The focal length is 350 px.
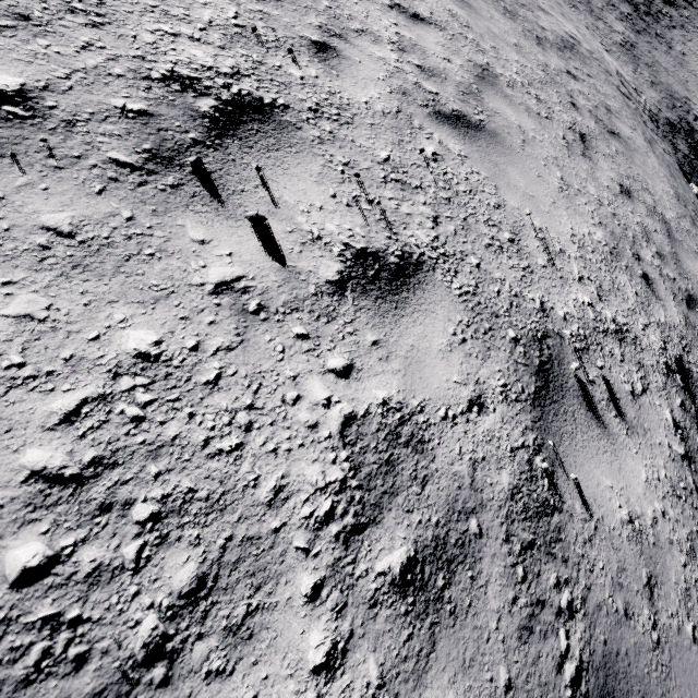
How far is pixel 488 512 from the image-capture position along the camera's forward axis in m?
1.37

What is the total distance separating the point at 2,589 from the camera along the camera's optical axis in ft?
2.31

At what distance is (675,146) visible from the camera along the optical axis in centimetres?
2381

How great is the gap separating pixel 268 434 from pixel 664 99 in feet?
138

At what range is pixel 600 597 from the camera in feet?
4.84

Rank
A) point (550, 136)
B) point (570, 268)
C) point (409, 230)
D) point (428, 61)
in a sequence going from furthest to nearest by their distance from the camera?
point (550, 136)
point (428, 61)
point (570, 268)
point (409, 230)

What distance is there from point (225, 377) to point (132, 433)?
0.29m

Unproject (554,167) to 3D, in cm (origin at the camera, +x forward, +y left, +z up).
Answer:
(410, -241, 213)

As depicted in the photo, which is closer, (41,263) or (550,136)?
(41,263)

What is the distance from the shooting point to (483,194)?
272 cm

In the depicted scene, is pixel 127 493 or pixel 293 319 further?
pixel 293 319

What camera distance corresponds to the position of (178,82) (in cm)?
161

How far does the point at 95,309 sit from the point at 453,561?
4.60ft

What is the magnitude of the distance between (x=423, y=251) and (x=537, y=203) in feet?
6.63

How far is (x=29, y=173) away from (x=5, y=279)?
404 mm

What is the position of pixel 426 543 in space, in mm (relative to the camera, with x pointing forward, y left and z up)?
(1190, -266, -664)

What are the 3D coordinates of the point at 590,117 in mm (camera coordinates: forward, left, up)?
(6391, -4424, 4244)

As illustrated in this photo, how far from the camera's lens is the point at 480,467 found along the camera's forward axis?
4.78 feet

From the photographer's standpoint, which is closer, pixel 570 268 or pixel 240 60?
pixel 240 60

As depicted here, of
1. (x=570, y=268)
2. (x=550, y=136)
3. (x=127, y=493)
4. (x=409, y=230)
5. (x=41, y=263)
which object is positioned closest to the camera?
(x=127, y=493)

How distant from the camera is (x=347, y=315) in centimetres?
148

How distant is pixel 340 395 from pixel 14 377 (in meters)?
0.91

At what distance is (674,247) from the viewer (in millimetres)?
5512
